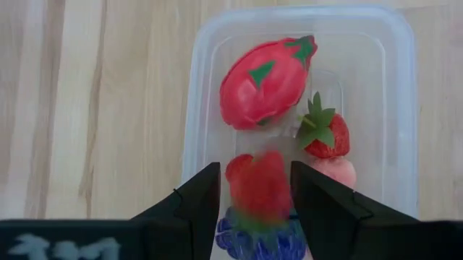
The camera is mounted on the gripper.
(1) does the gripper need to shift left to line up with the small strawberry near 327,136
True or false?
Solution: false
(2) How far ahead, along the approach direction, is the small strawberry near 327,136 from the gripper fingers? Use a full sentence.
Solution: Along the gripper's pointing direction, the small strawberry near 327,136 lies ahead of the fingertips by 1.5 in.
